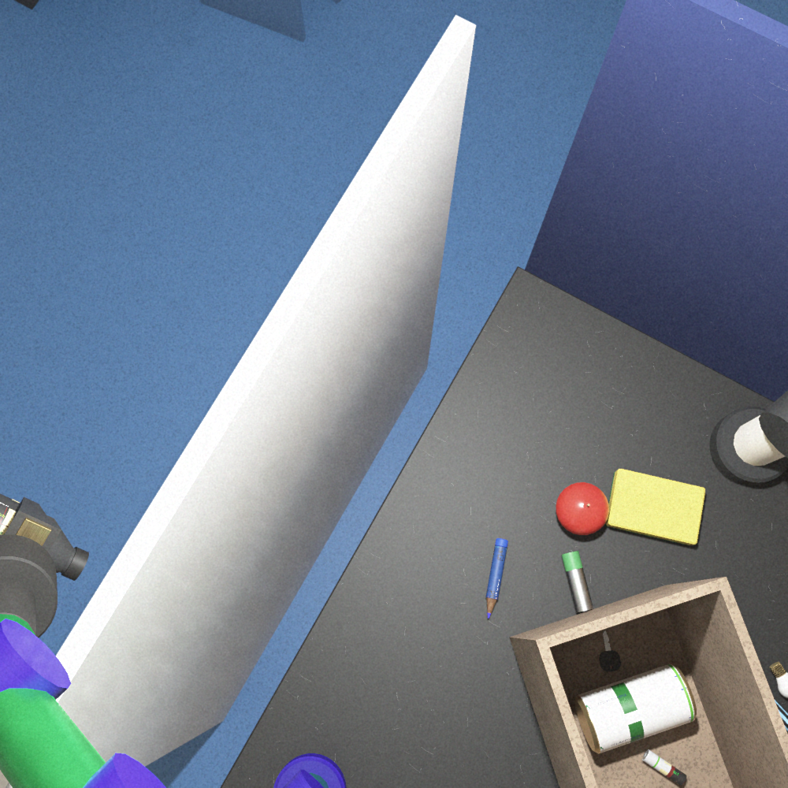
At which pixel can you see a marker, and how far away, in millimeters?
(496,574), 1176 millimeters

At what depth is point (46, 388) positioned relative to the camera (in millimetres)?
2032

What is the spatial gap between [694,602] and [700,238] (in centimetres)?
47.2

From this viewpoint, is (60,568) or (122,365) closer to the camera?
(60,568)

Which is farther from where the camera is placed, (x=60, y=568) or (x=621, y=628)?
(x=621, y=628)

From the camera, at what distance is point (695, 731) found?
3.763 ft

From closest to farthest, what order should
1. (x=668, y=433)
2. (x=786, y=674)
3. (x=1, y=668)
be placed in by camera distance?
(x=1, y=668) < (x=786, y=674) < (x=668, y=433)

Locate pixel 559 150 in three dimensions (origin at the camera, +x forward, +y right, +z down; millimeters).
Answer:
(2157, 363, -534)

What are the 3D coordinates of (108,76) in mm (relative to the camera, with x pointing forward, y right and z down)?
(2195, -637, -709)

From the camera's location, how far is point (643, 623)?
1175 millimetres

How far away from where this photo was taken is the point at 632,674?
45.72 inches

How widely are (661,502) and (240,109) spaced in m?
1.413

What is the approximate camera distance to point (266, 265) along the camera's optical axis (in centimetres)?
209.5

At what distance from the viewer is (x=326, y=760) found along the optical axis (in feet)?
3.665

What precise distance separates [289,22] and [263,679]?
4.559 feet

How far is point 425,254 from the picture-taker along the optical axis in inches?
50.00

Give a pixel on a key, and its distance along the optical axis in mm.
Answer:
[609,656], 1162 mm

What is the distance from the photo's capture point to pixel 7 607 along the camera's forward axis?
71.1 cm

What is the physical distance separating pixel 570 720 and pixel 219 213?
1475 millimetres
